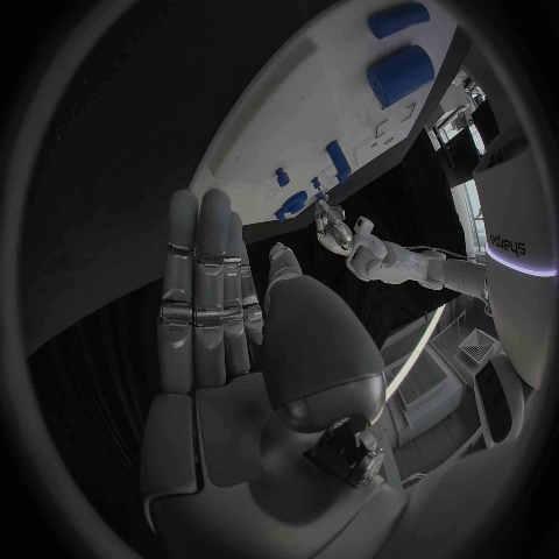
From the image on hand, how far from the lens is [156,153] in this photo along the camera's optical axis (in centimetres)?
7.8

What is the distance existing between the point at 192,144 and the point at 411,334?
2.88 m

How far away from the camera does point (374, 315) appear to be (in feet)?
4.47

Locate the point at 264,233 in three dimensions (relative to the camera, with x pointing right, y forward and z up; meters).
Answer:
(-0.034, 0.486, 0.114)

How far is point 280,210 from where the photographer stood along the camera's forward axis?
0.33 m

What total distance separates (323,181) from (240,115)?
10.62 inches

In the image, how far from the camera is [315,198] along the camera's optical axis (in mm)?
409

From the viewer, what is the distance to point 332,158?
0.526 feet

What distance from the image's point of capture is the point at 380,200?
4.346 feet

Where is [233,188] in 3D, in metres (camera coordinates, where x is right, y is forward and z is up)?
(-0.049, 0.166, 0.084)

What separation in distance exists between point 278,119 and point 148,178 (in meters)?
0.11

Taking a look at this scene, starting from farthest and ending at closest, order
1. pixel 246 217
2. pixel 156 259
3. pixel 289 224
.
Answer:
pixel 289 224
pixel 246 217
pixel 156 259

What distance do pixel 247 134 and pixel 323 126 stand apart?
0.08m

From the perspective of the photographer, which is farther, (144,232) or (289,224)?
(289,224)

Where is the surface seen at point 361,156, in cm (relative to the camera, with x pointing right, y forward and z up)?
(17.6, 25.6, 20.1)

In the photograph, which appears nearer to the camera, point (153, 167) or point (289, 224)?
point (153, 167)

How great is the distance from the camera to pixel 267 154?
12.3cm

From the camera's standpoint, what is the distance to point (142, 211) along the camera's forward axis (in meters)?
0.11

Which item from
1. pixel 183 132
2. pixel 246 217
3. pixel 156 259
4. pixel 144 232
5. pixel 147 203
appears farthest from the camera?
pixel 246 217

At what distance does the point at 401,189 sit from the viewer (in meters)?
1.17

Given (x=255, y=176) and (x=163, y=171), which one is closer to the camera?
(x=163, y=171)

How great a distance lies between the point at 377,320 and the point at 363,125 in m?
1.60

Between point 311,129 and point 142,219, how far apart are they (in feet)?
0.59
